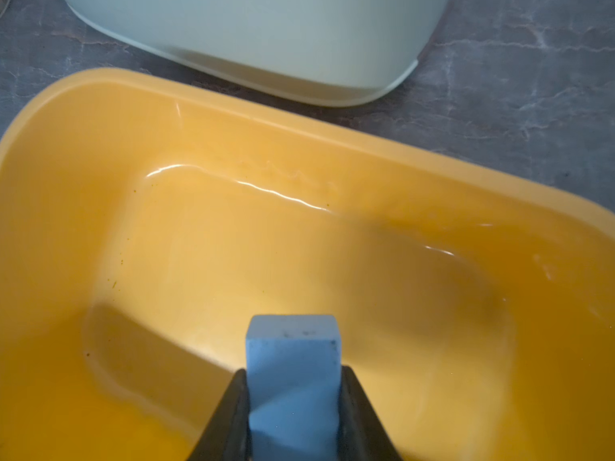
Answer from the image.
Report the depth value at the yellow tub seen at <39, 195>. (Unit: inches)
4.6 inches
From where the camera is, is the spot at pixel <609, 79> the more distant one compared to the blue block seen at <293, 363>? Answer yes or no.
yes
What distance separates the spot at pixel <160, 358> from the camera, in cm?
15.2 centimeters
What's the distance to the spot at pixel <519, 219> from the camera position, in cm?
8.9 centimeters
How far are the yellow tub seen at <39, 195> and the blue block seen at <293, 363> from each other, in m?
0.136 meters
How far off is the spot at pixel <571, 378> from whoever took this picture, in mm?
104 millimeters
